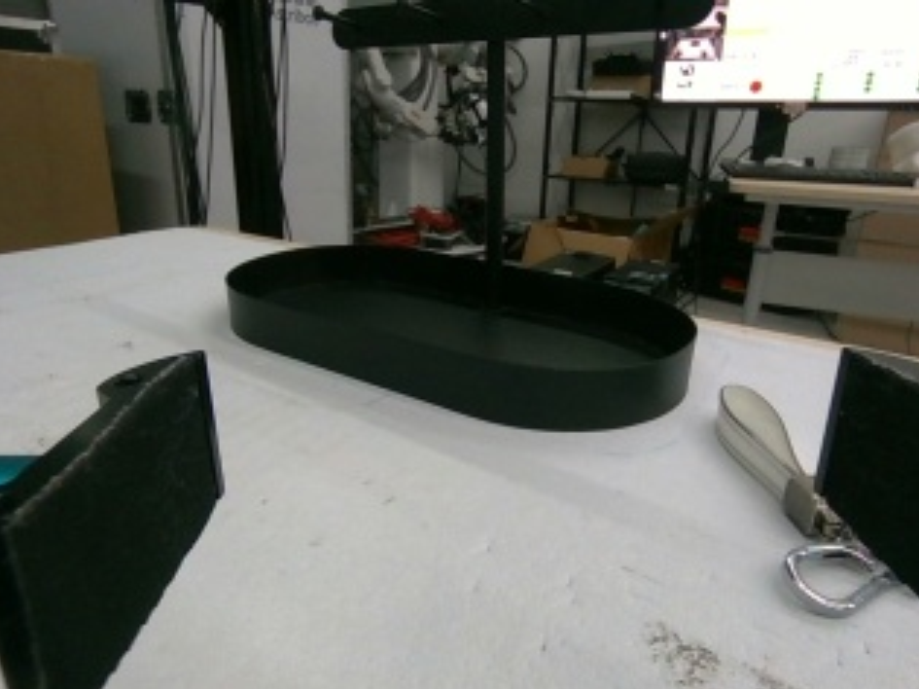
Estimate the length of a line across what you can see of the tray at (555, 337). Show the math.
True span ≈ 25.1 cm
Opposite edges: (228, 297), (685, 376)
Span in pixels = √((685 - 228)² + (376 - 297)²) = 464 px
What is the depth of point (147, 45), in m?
1.95
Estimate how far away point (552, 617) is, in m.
0.18
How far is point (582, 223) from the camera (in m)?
2.89
